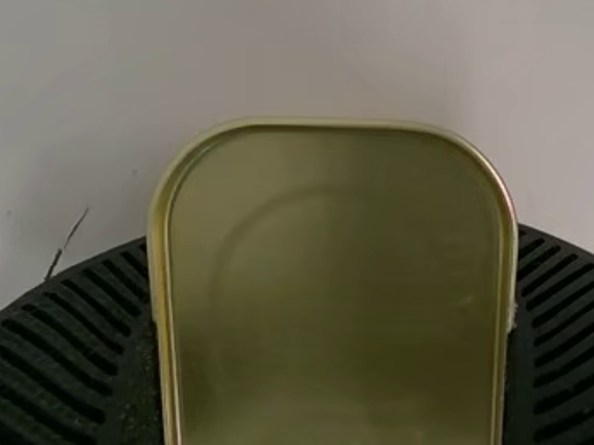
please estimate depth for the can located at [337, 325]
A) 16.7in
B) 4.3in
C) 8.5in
B)
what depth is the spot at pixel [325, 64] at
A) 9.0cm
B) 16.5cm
B)
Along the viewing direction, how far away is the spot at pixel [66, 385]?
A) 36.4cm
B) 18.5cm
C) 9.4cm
C)
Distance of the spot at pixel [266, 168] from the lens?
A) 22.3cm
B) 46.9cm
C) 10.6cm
C)
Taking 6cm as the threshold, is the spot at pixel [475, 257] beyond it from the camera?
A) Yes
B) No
A)
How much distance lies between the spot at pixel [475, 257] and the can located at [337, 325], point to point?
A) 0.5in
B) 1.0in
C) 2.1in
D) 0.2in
B)
